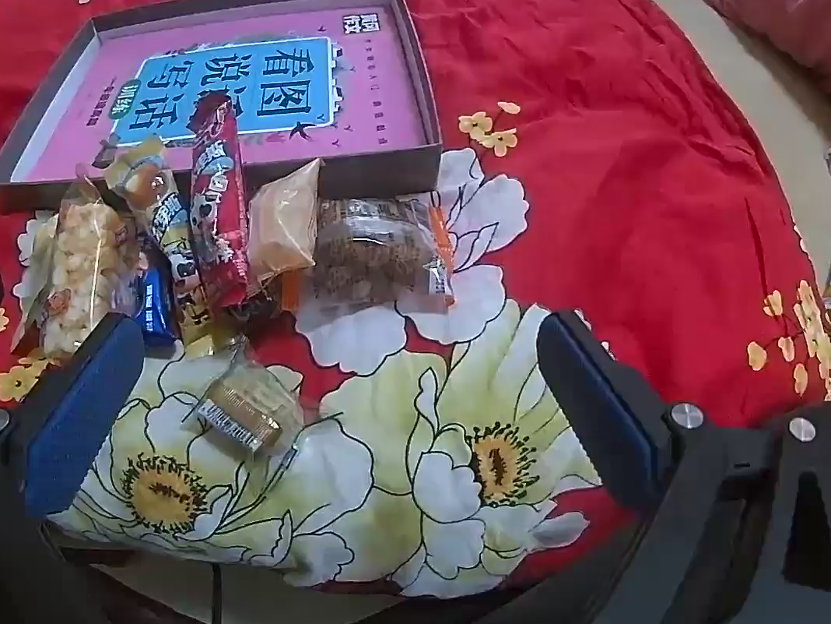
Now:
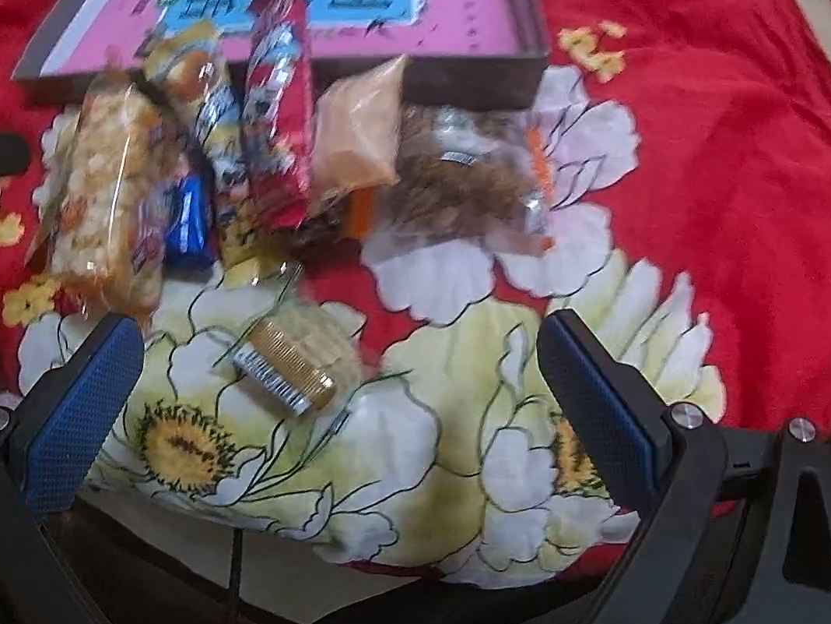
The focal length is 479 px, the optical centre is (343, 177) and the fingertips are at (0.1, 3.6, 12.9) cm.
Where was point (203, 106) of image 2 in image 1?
[157, 211]
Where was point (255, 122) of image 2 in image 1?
[200, 223]
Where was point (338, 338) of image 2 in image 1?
[280, 391]
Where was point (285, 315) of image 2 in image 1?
[237, 375]
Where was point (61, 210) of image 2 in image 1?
[48, 301]
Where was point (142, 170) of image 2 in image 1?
[112, 266]
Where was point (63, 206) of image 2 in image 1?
[50, 297]
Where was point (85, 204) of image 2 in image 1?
[68, 295]
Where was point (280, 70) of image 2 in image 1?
[217, 180]
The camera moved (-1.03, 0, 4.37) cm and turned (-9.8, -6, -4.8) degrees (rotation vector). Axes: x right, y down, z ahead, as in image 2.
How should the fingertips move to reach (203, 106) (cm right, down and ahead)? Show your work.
Same point in image 1: (157, 211)
Lens distortion: too large to triangulate
Estimated depth ≈ 19.2 cm
Right of the camera ≈ -5.8 cm
Down from the camera ≈ -3.0 cm
From the fingertips = (right, down, depth) - fingertips = (-5.8, -3.0, 19.2) - (0.1, 3.6, 12.9) = (-5.9, -6.6, 6.3) cm
Between the fingers? no
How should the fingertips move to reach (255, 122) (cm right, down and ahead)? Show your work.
Same point in image 1: (200, 223)
Lens distortion: small
Without the rotation = (200, 223) rotated by (9.8, 6, 4.8) degrees = (253, 131)
Disparity in y = 131 - 122 = 9 px, too small to triangulate
Estimated depth ≈ 17.9 cm
Right of the camera = (x - centre x) × depth / focal length = (255 - 343) × 17.9 / 479 = -3.3 cm
Down from the camera = (y - centre y) × depth / focal length = (122 - 177) × 17.9 / 479 = -2.1 cm
From the fingertips = (right, down, depth) - fingertips = (-3.3, -2.1, 17.9) - (0.1, 3.6, 12.9) = (-3.4, -5.7, 5.0) cm
Between the fingers? no
